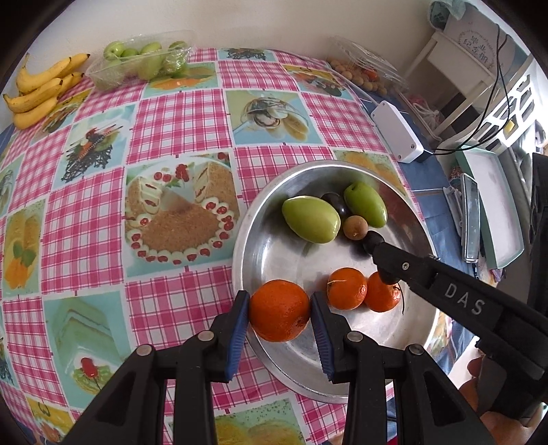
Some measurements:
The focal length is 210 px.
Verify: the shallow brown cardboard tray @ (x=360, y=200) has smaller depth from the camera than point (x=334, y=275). Not in this picture.
Find a white box. Give the pixel, then the depth in cm. (x=397, y=132), 26.9 cm
Estimate the distance from the camera to the small brown fruit @ (x=355, y=227). [cm] About 19.3 cm.
What is the distance between point (x=166, y=204) and the orange tangerine @ (x=279, y=315), measured point to point in cm? About 14.4 cm.
Given 9.7 cm, is the round metal bowl @ (x=271, y=240) nearer the camera than that? No.
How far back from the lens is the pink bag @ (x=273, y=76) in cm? Not visible.
I want the one farther from the camera, point (x=372, y=241) or point (x=335, y=131). Point (x=335, y=131).
What's the length of the vector from point (x=149, y=99) to point (x=134, y=256) in cm? About 22.0 cm.
